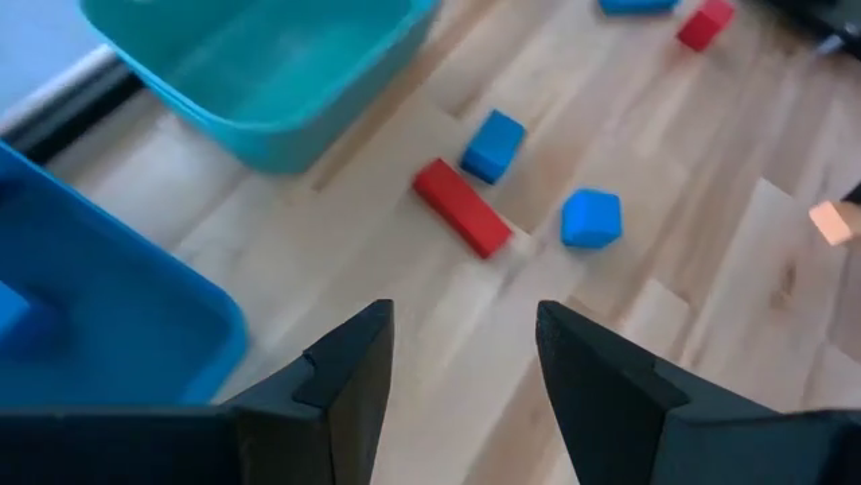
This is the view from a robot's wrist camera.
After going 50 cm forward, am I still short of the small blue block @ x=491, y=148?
No
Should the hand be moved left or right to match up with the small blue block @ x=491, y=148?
Right
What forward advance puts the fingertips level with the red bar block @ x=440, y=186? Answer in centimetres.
Approx. 19.2 cm
